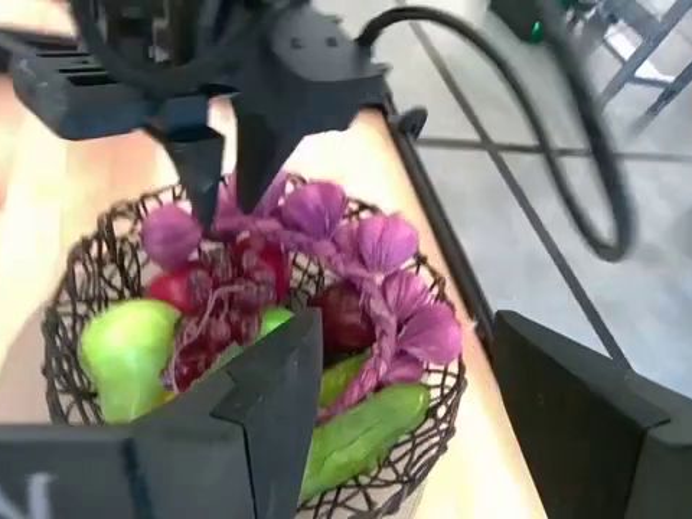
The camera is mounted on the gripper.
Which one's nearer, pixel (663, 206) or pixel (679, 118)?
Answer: Pixel (663, 206)
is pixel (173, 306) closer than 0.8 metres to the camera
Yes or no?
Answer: Yes
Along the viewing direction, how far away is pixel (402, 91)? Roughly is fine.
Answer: 2.5 metres
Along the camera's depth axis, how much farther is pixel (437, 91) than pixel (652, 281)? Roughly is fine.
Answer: 0.6 metres
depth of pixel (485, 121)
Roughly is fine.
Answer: 2.6 metres
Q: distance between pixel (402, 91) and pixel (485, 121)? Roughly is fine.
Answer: 0.5 metres
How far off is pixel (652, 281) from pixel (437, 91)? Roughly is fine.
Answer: 1.5 metres
